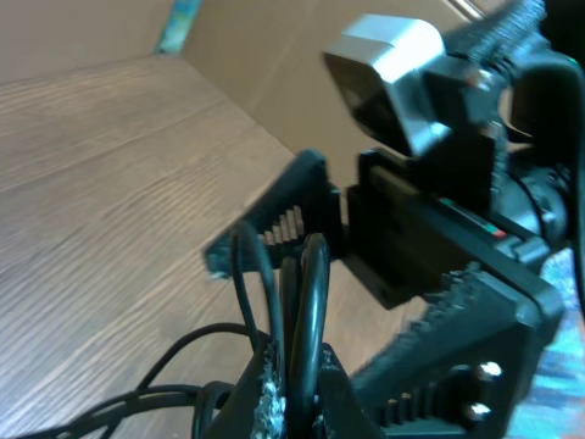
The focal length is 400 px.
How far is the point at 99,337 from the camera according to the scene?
452mm

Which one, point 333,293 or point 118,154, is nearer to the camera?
point 118,154

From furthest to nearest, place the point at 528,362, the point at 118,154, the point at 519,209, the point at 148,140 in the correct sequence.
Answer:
1. the point at 148,140
2. the point at 118,154
3. the point at 519,209
4. the point at 528,362

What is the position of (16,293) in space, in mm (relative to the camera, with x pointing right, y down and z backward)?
(-300, 80, -435)

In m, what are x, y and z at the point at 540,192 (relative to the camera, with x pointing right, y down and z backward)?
(0.106, -0.012, -0.164)

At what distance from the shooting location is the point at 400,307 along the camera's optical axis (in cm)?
77.8

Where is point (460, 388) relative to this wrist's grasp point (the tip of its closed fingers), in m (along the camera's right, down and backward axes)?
(0.047, 0.015, -0.018)

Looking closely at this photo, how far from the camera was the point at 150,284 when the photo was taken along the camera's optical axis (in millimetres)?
526

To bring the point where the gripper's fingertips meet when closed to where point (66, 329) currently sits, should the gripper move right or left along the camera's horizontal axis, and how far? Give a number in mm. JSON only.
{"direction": "left", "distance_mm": 250}

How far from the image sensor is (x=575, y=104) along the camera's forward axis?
153 mm

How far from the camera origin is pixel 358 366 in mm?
628

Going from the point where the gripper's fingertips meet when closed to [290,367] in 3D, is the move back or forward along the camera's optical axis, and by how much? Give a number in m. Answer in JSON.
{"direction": "back", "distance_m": 0.019}

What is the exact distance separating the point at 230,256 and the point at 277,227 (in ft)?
0.090

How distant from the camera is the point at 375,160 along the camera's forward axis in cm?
19.2

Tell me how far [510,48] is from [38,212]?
0.546m

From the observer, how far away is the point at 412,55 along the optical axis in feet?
0.397

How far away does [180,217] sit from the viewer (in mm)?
623

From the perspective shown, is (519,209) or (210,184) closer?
(519,209)

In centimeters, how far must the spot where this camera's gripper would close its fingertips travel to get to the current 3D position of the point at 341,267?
67.1

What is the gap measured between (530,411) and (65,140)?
1.207 m

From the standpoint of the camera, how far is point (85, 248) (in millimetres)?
509

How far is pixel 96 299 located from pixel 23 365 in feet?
0.325

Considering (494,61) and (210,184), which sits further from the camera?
(210,184)

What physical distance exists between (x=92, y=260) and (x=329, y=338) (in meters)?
0.364

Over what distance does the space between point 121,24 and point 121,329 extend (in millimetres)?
552

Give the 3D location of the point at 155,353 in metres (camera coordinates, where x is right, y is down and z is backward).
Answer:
(-0.163, 0.159, -0.474)

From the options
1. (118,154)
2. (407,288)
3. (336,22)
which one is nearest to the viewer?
(407,288)
